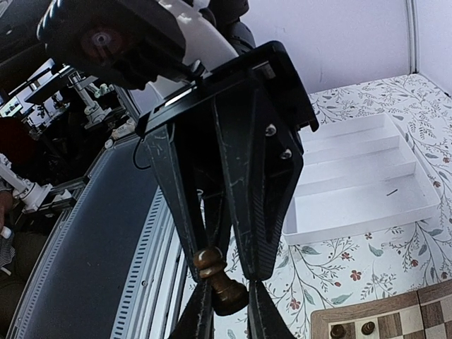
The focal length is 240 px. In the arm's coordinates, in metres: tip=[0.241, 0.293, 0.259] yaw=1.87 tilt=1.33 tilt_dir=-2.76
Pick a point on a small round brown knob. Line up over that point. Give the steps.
Small round brown knob: at (229, 292)
Spot straight below the gripper: (230, 290)
Gap right in the picture ≈ 0.003 m
Gap up in the picture ≈ -0.005 m
Picture right, in the arm's axes = (cos(yaw), sin(yaw)) = (cos(1.87), sin(1.87)) = (-0.295, 0.956)
Picture up, in the arm's axes = (-sin(yaw), cos(yaw)) = (-0.956, -0.295)
Move = gap right × picture right + gap up × picture up = 0.003 × (-0.295, 0.956) + (-0.005) × (-0.956, -0.295) = (0.004, 0.004) m
New position = tip + move = (0.241, 0.293) + (0.004, 0.004) = (0.245, 0.297) m
Distance to move = √(0.004² + 0.004²) = 0.006 m
Lined up already (within 0.02 m)? 0.006 < 0.02, so yes
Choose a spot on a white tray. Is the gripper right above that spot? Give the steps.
White tray: at (360, 159)
Spot straight below the gripper: (230, 290)
Gap right in the picture ≈ 0.198 m
Gap up in the picture ≈ 0.304 m
Picture right, in the arm's axes = (cos(yaw), sin(yaw)) = (cos(1.87), sin(1.87)) = (-0.295, 0.956)
Picture up, in the arm's axes = (-sin(yaw), cos(yaw)) = (-0.956, -0.295)
Move = gap right × picture right + gap up × picture up = 0.198 × (-0.295, 0.956) + 0.304 × (-0.956, -0.295) = (-0.349, 0.100) m
New position = tip + move = (0.241, 0.293) + (-0.349, 0.100) = (-0.108, 0.393) m
Distance to move = √((-0.349)² + 0.100²) = 0.363 m
Lined up (within 0.02 m)? 0.363 ≥ 0.02, so no
